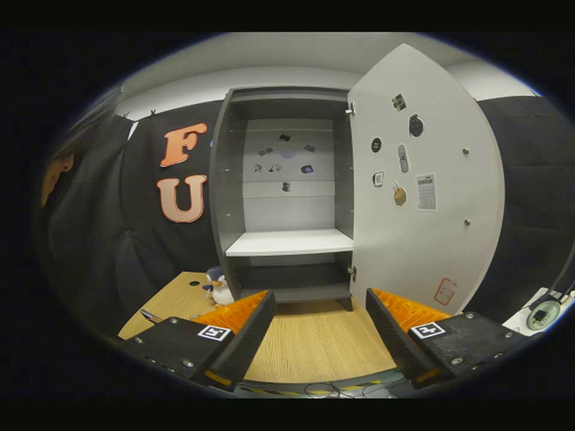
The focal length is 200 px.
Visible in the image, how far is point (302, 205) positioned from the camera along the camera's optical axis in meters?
0.784

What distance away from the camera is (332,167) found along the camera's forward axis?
770 mm

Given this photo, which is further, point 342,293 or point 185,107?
point 185,107

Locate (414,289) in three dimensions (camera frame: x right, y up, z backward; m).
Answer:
(0.190, -0.130, -0.221)

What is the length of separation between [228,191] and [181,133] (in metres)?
0.627

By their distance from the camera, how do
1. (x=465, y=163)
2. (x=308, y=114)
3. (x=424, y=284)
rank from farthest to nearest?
1. (x=308, y=114)
2. (x=424, y=284)
3. (x=465, y=163)

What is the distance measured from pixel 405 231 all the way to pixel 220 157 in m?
0.471

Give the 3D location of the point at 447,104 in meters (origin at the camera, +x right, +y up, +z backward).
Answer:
(0.173, 0.150, -0.121)

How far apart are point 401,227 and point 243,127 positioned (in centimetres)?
68.9

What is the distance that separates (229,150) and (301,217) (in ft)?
1.381

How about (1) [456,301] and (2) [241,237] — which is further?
(2) [241,237]

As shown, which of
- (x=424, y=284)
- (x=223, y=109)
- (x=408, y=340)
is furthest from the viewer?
(x=223, y=109)

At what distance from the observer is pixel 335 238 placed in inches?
25.16

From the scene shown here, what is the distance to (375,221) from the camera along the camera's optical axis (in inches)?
14.49

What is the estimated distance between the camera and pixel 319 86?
0.507 m

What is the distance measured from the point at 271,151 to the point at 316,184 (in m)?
0.248

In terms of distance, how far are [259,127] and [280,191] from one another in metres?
0.334

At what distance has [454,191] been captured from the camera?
144 millimetres

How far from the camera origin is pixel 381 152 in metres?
0.315

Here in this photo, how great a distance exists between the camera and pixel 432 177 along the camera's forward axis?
180 millimetres

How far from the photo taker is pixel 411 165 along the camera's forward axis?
0.223m

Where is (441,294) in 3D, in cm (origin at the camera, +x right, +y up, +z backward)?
(18.8, -11.4, -16.1)

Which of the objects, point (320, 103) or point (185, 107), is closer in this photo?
point (320, 103)
